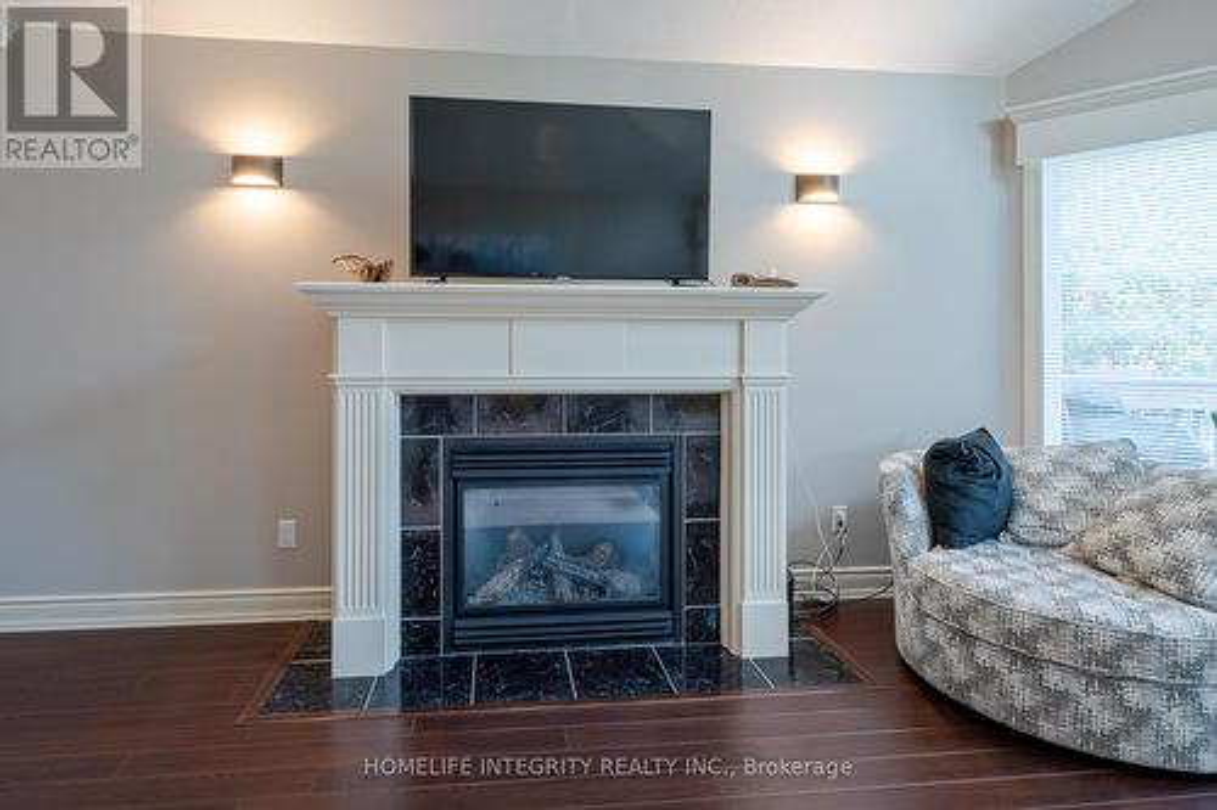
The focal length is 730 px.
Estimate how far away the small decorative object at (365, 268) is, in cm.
264.5
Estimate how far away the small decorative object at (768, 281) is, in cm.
278.3
